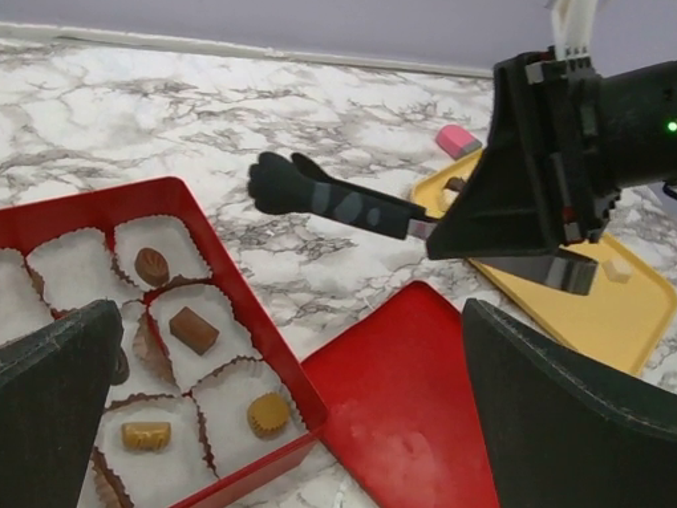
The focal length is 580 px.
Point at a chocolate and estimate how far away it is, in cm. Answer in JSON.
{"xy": [193, 330], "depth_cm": 44.6}
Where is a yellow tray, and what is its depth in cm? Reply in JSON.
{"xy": [611, 324], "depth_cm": 63.4}
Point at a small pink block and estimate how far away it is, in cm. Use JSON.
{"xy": [458, 142], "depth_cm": 75.4}
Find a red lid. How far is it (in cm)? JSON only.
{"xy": [388, 372], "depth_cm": 49.8}
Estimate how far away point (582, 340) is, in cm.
60.1
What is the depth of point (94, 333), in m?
0.130
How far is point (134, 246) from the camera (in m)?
0.488
